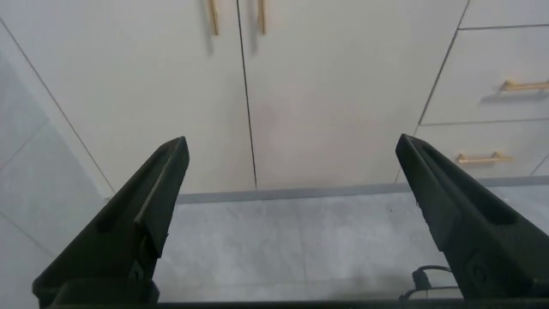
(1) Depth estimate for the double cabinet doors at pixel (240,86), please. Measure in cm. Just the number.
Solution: 56
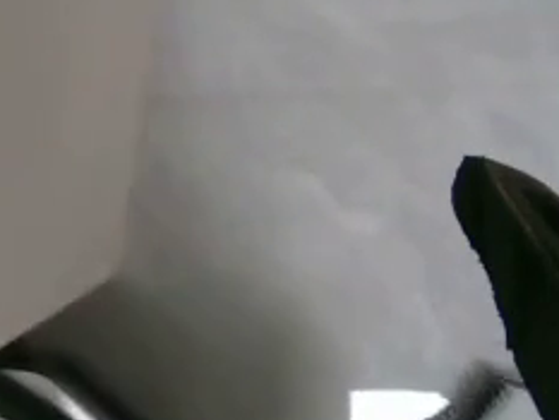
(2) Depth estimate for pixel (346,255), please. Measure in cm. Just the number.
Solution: 79
